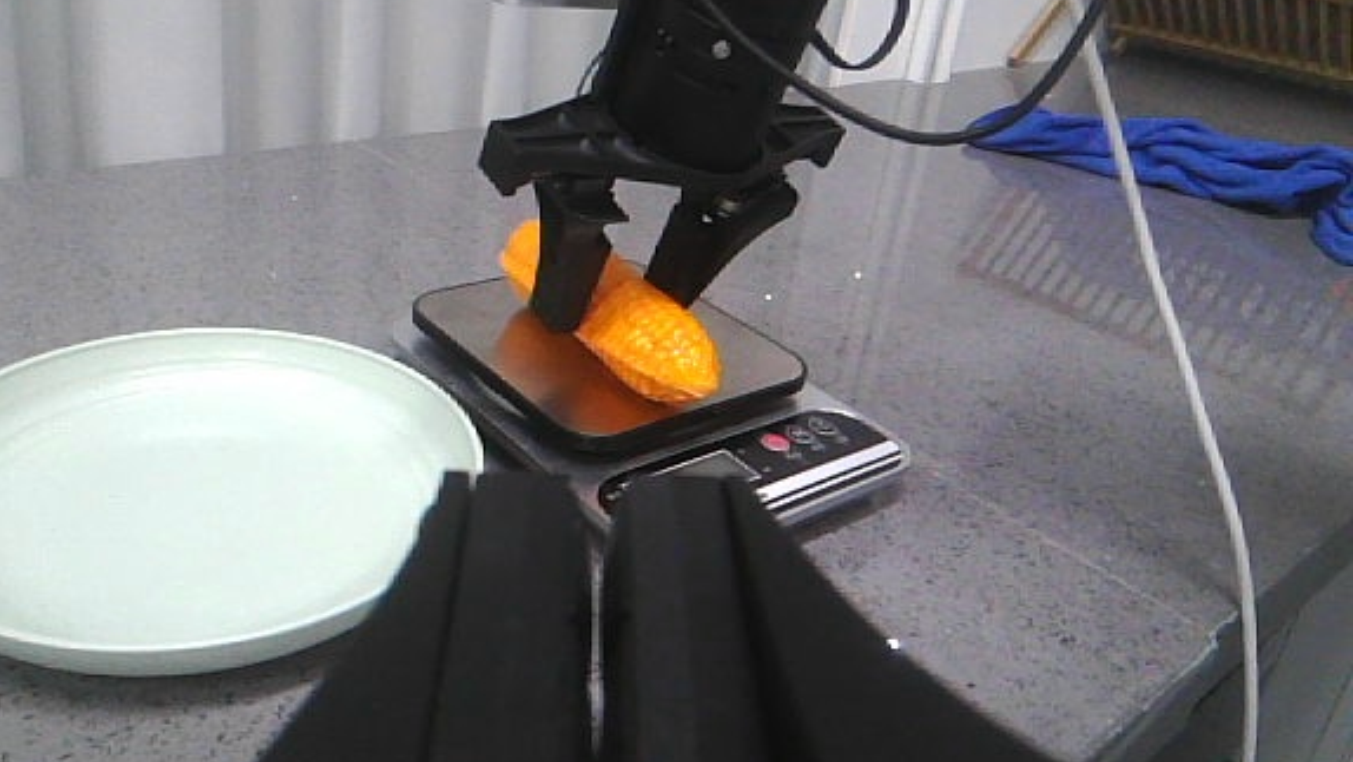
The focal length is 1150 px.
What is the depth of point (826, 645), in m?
0.08
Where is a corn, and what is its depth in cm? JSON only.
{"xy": [654, 345], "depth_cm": 44.3}
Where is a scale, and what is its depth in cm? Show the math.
Pixel: (548, 404)
Edge pixels: (452, 392), (897, 440)
Span in the image = sqrt((897 - 452)^2 + (440 - 392)^2) = 448 px
Actual span: about 18.4 cm
Depth = focal length * actual span / span in the image = 1150 * 18.4 / 448 = 47.2 cm
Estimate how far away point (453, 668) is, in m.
0.08
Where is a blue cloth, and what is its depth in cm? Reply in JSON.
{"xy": [1182, 156], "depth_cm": 94.5}
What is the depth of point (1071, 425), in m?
0.55
